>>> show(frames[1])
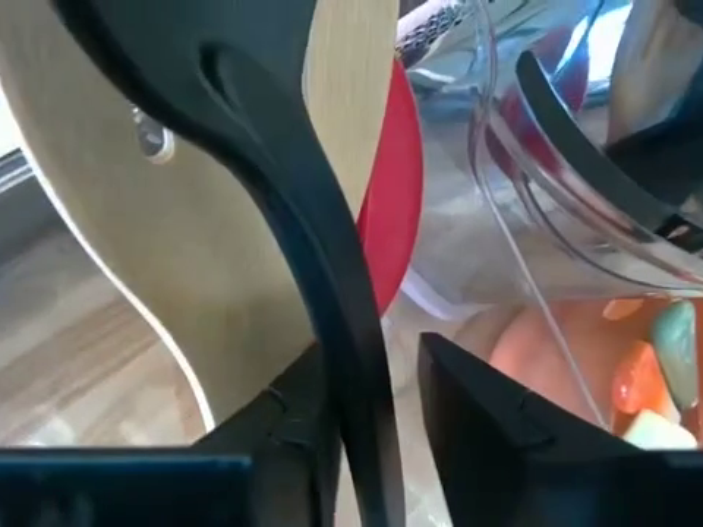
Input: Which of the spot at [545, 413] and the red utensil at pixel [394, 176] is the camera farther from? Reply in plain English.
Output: The red utensil at pixel [394, 176] is the more distant one.
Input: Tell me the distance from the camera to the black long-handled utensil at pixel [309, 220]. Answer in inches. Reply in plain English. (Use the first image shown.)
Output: Roughly 2.9 inches.
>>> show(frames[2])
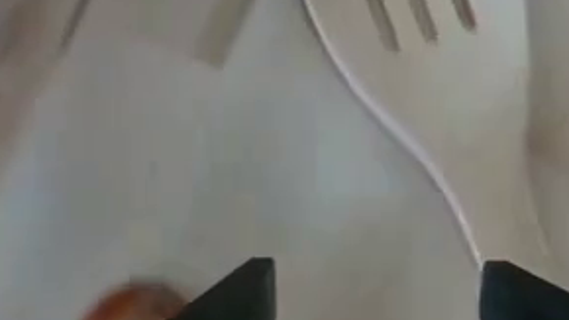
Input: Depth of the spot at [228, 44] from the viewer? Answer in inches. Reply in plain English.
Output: 7.3 inches, roughly.
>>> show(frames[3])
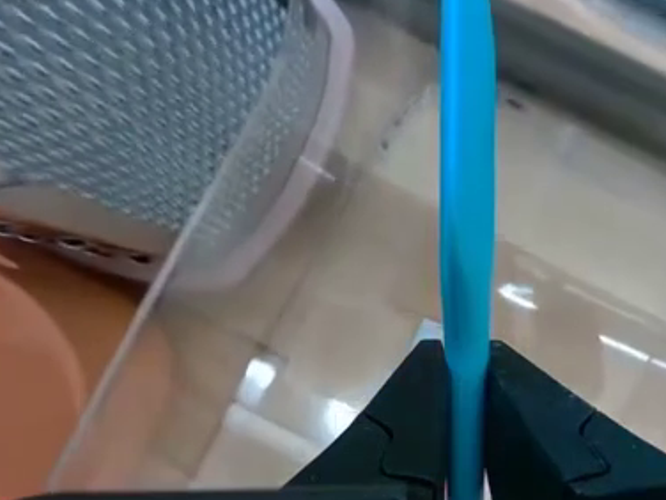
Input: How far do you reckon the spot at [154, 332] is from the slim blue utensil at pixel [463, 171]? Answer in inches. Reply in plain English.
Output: I'd say 6.3 inches.
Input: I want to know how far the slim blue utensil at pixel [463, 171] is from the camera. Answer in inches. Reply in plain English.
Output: It's 3.8 inches away.
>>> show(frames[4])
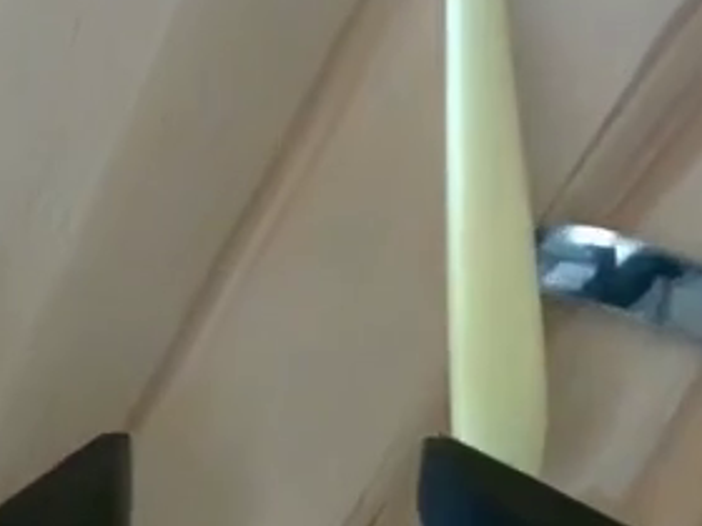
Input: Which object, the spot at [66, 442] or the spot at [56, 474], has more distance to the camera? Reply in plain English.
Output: My answer is the spot at [66, 442].
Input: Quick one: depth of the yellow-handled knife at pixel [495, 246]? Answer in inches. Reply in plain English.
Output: I'd say 7.1 inches.
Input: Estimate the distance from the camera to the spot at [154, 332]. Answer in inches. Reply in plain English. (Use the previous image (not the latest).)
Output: 8.8 inches.
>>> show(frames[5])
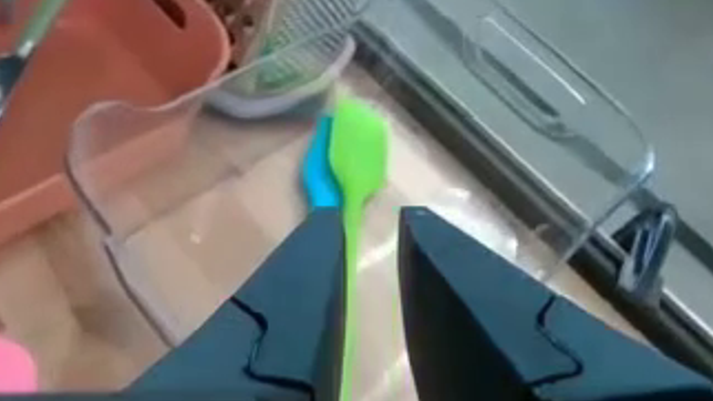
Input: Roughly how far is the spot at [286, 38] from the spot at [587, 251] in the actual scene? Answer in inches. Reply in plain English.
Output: Best guess: 8.6 inches.
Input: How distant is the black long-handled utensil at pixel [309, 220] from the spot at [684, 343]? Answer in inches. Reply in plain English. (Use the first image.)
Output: approx 5.7 inches
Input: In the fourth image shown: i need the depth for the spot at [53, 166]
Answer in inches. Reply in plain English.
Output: Roughly 6.8 inches from the viewpoint.
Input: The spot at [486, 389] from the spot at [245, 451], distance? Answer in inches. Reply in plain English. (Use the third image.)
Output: They're about 5.9 inches apart.
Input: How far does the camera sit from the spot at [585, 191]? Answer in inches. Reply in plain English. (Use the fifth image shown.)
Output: 16.3 inches or so.
